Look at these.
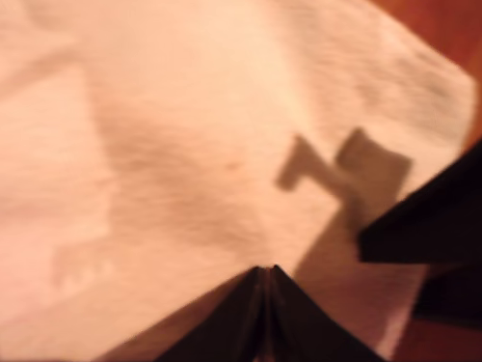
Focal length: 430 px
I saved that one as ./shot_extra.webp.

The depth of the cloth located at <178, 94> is 129 mm.
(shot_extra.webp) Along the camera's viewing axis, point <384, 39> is 169 mm out.
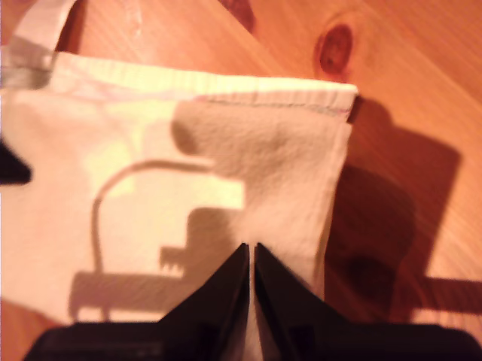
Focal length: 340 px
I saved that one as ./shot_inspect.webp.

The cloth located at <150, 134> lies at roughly 166 mm from the camera.
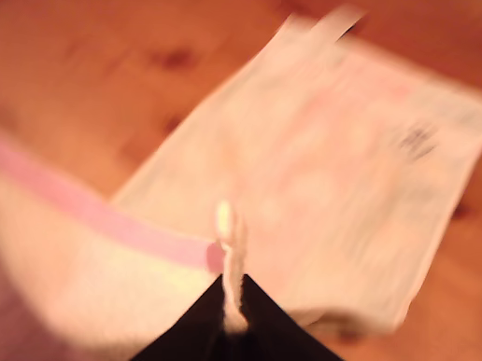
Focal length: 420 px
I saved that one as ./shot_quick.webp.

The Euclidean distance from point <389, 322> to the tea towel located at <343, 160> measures 132 mm.
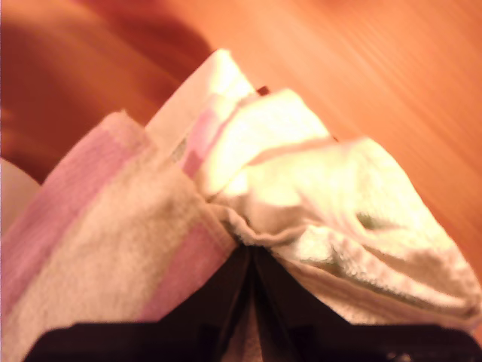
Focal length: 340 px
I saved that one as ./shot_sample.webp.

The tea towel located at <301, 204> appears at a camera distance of 121 mm.
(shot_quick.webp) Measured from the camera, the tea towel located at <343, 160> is 354 mm away.
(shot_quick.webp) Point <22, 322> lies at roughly 311 mm from the camera.
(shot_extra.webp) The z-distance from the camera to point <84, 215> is 115 mm.
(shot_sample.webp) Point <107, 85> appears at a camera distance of 122 mm.
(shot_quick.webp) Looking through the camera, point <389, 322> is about 288 mm away.
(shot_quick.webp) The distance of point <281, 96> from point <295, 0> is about 132 mm.
